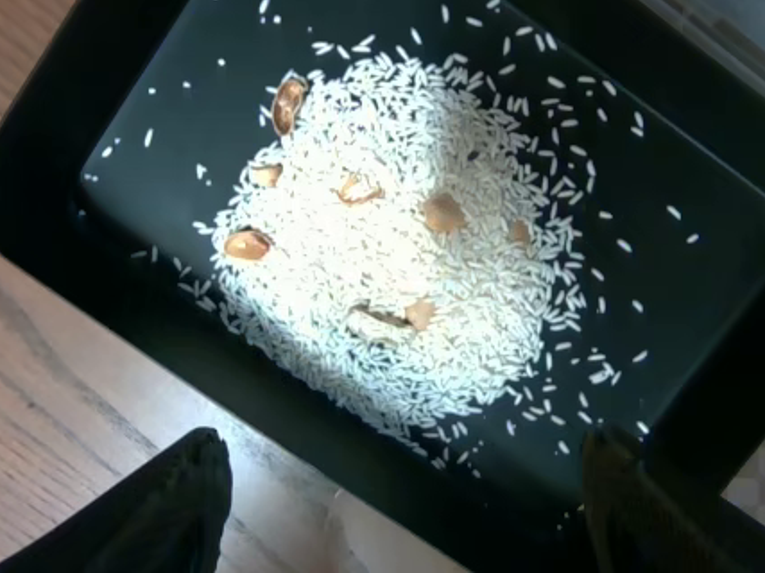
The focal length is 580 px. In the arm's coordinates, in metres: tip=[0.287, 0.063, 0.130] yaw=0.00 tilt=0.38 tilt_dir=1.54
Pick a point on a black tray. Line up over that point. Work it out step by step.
Black tray: at (756, 296)
Going straight down, the gripper lands at: (393, 310)
Gap right in the picture ~ 0.146 m
Gap up in the picture ~ 0.007 m
Picture right, in the arm's axes = (cos(yaw), sin(yaw)) = (cos(0.00), sin(0.00)) = (1.000, 0.000)
Picture up, in the arm's axes = (-sin(yaw), cos(yaw)) = (0.000, 1.000)
Move = gap right * picture right + gap up * picture up = 0.146 * (1.000, 0.000) + 0.007 * (0.000, 1.000) = (0.146, 0.007) m
Target = tip + move = (0.287, 0.063) + (0.146, 0.007) = (0.433, 0.070) m
Length of the move = sqrt(0.146**2 + 0.007**2) = 0.146 m
Lined up to begin with (within 0.02 m)? 0.146 >= 0.02, so no
